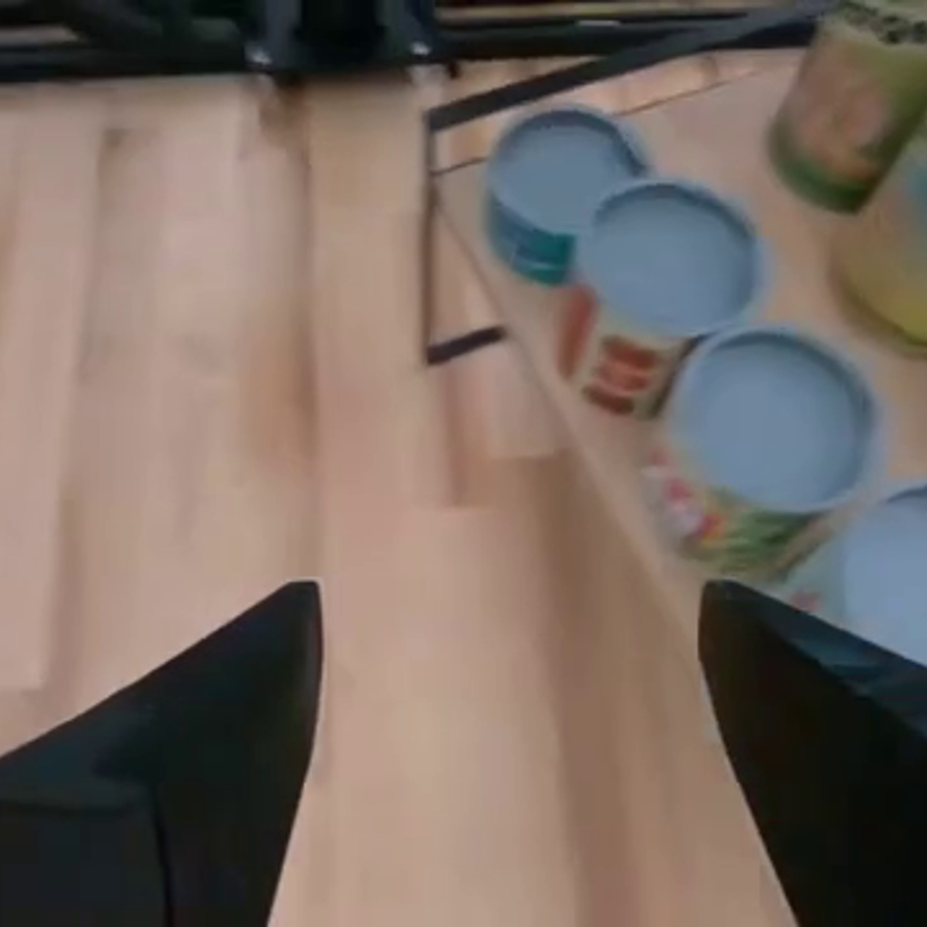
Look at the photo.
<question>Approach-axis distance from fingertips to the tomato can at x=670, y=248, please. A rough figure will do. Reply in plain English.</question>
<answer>Along the gripper's pointing direction, the tomato can at x=670, y=248 lies ahead of the fingertips by 19cm.</answer>
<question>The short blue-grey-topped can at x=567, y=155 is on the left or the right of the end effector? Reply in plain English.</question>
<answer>The side of the gripper that the short blue-grey-topped can at x=567, y=155 is on is the right.</answer>
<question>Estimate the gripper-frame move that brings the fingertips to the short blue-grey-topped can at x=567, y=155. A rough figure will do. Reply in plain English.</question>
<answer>Using the gripper's own axes, the move from the fingertips to the short blue-grey-topped can at x=567, y=155 is 4cm to the right, 6cm up and 25cm forward.</answer>
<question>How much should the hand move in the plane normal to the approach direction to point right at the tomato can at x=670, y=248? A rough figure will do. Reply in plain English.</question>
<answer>Pointing the fingers straight at the tomato can at x=670, y=248 calls for a shift of 7cm to the right and 3cm up.</answer>
